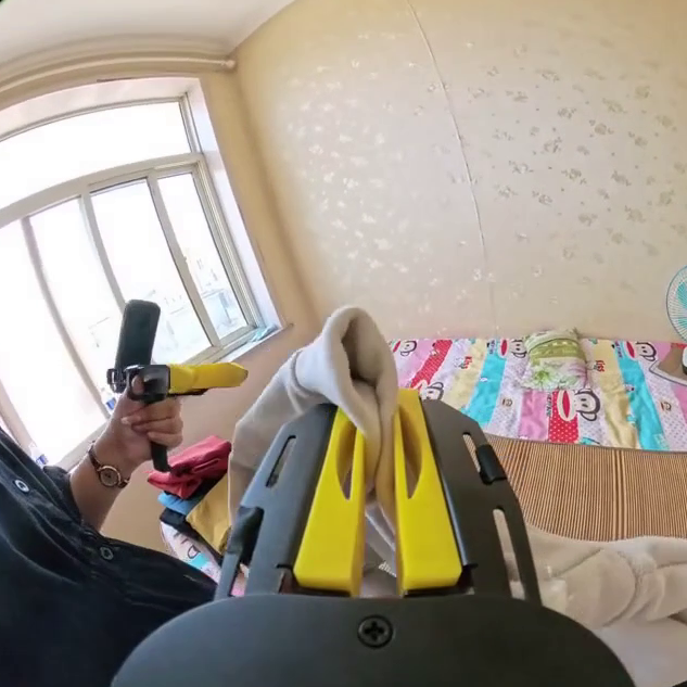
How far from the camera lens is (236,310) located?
2350mm

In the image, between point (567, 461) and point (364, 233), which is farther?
point (364, 233)

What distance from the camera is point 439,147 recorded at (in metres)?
1.411

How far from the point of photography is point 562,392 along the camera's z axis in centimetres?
103.9

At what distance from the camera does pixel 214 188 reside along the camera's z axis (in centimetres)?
204.0

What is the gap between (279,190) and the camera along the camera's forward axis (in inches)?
83.93

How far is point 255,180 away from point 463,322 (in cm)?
178.2

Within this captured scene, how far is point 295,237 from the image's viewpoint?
2.227 meters

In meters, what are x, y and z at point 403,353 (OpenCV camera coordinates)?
(0.361, 0.056, 1.833)

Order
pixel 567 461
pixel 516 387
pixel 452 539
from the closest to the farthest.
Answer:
1. pixel 452 539
2. pixel 567 461
3. pixel 516 387

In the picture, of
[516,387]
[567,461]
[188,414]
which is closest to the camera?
[567,461]

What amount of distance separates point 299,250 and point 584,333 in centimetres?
195.1

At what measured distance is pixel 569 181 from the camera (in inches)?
43.09

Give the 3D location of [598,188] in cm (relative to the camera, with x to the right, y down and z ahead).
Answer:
(113.0, -78.2, 101.7)

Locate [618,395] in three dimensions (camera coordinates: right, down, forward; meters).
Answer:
(1.074, 0.158, 0.880)

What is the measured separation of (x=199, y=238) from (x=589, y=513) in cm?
259.7

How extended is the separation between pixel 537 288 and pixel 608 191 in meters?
0.622

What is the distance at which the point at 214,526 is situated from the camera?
0.980 metres

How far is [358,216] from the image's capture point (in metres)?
1.870

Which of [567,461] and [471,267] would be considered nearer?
[567,461]

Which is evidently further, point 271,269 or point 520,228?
point 271,269

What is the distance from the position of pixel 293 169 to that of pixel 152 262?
1.121 m

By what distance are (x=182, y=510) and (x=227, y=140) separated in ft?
7.622
